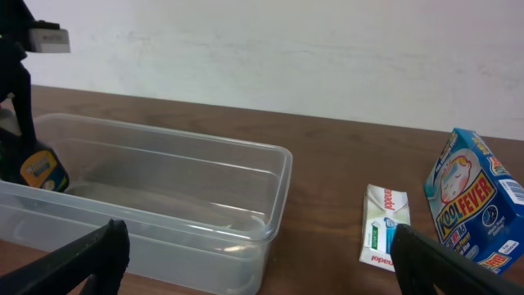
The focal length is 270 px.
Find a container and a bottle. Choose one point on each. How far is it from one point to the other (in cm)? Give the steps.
Container: at (278, 156), depth ≈ 28.9 cm
Bottle: at (37, 167), depth ≈ 28.1 cm
Offset across the image ≈ 25.9 cm
Depth offset = 28.9 - 28.1 = 0.8 cm
Distance = sqrt(offset across the image^2 + depth offset^2) = sqrt(25.9^2 + 0.8^2) = 25.9 cm
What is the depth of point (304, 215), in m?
0.343
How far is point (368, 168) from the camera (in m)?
0.443
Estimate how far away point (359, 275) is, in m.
0.272
